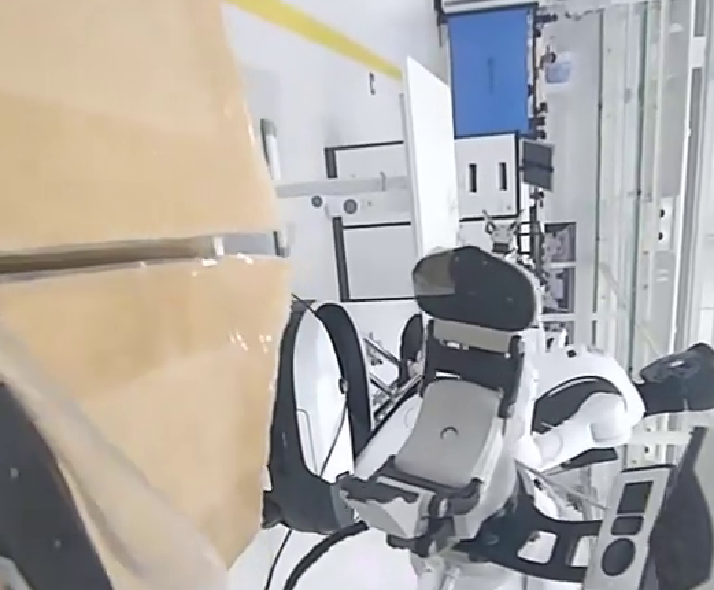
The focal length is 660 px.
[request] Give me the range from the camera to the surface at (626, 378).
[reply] 1.82 metres
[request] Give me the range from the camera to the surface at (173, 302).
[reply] 0.20 metres
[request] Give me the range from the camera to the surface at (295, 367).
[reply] 1.83 metres
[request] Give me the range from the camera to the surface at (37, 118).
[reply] 0.15 metres
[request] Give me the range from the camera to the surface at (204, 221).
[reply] 0.22 metres
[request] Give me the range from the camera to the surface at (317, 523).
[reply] 1.92 metres
